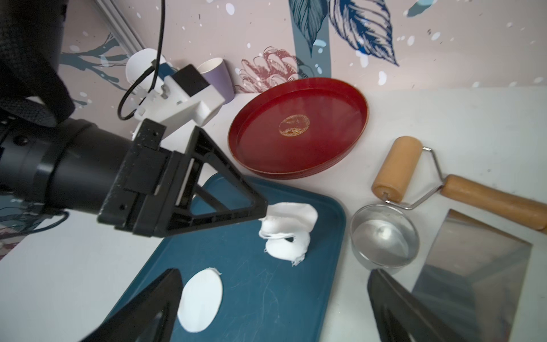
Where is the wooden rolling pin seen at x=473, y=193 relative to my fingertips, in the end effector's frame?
right 23.1 cm, down 3.6 cm and forward 12.8 cm
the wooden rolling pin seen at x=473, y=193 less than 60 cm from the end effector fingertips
yes
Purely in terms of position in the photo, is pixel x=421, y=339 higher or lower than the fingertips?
lower
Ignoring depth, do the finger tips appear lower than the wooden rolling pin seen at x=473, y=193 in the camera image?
yes
